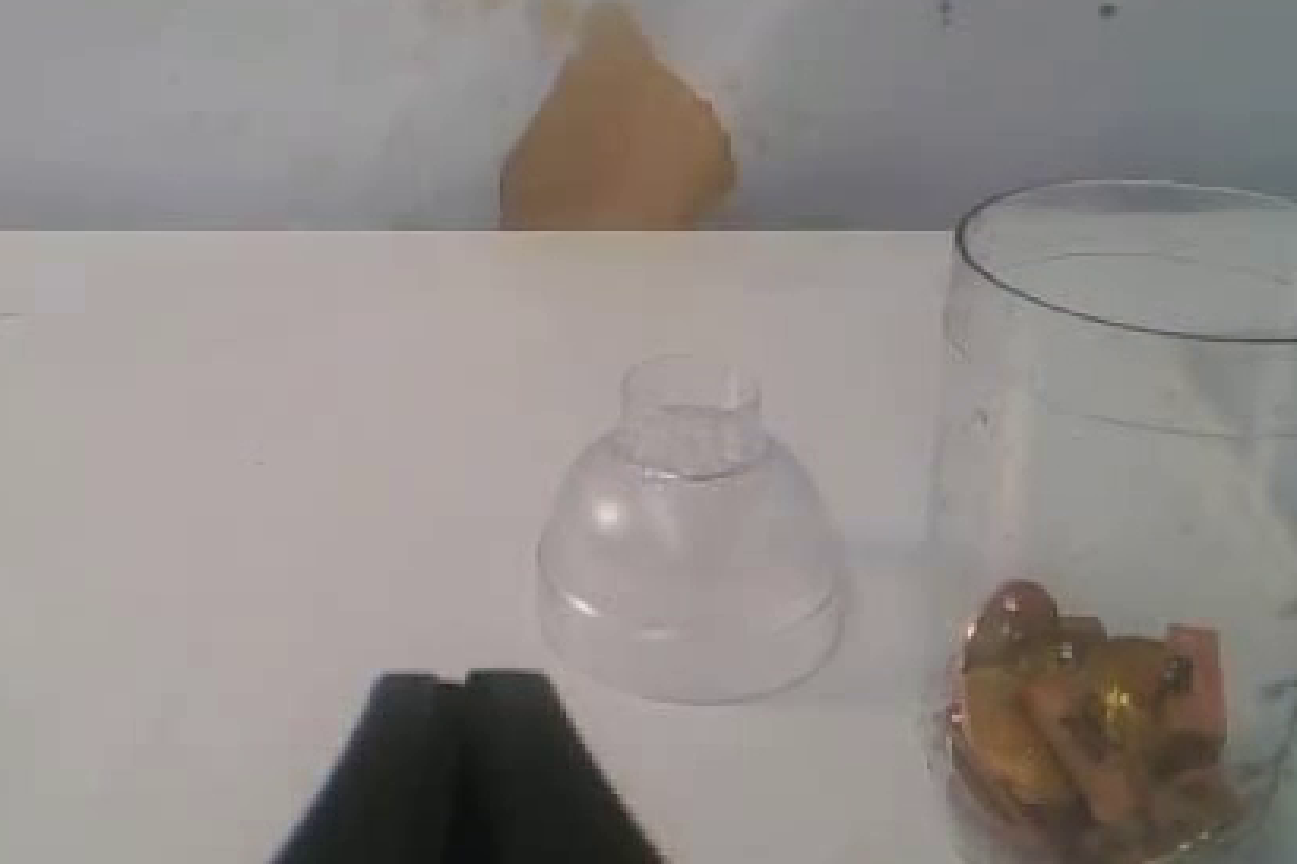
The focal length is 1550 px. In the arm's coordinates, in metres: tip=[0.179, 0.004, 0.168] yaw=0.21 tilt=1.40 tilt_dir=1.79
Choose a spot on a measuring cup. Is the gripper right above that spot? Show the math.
Measuring cup: pixel (1165, 539)
Where the gripper would land: below the picture
Offset right in the picture ≈ 0.113 m
Offset up in the picture ≈ 0.114 m
Picture right, in the arm's axes = (cos(yaw), sin(yaw)) = (cos(0.21), sin(0.21)) = (0.978, 0.208)
Picture up, in the arm's axes = (-sin(yaw), cos(yaw)) = (-0.208, 0.978)
Move = offset right × picture right + offset up × picture up = 0.113 × (0.978, 0.208) + 0.114 × (-0.208, 0.978) = (0.087, 0.135) m
Goal = tip + move = (0.179, 0.004) + (0.087, 0.135) = (0.266, 0.139) m
Length of the move = √(0.087² + 0.135²) = 0.161 m
Lined up (within 0.02 m)? 0.161 ≥ 0.02, so no
